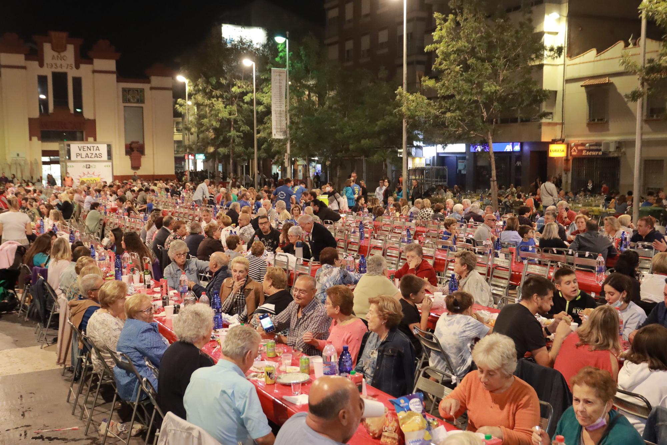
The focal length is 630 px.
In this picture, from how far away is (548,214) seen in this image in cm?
1188

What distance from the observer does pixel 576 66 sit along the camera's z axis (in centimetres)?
2803

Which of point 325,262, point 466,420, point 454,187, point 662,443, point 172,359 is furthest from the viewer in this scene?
point 454,187

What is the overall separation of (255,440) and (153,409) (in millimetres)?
2348

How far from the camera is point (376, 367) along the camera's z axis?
16.3 feet

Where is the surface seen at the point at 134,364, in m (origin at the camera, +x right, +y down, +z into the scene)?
(-1.71, 1.22, 5.44)

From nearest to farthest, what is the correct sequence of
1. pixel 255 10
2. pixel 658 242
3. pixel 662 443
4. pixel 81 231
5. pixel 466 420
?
pixel 662 443
pixel 466 420
pixel 658 242
pixel 81 231
pixel 255 10

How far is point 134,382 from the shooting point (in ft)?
18.4

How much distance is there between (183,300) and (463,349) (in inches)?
141

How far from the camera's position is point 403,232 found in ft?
45.0

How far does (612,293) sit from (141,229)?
36.4 feet

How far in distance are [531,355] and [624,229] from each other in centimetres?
722

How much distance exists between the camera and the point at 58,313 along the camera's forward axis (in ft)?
31.4

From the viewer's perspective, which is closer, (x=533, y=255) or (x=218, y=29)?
(x=533, y=255)

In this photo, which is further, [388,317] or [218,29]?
[218,29]

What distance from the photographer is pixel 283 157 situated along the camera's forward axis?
34625mm

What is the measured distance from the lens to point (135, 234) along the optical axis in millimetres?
9953

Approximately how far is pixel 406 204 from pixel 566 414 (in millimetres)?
14285

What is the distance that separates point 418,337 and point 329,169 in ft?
98.7

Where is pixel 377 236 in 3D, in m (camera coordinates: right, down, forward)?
(0.88, 0.28, 12.73)

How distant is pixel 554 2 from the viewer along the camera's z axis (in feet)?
91.6

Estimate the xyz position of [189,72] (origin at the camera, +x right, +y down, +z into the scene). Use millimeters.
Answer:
(-9726, -10166, 42875)

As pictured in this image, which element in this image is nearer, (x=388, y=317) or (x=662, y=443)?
(x=662, y=443)
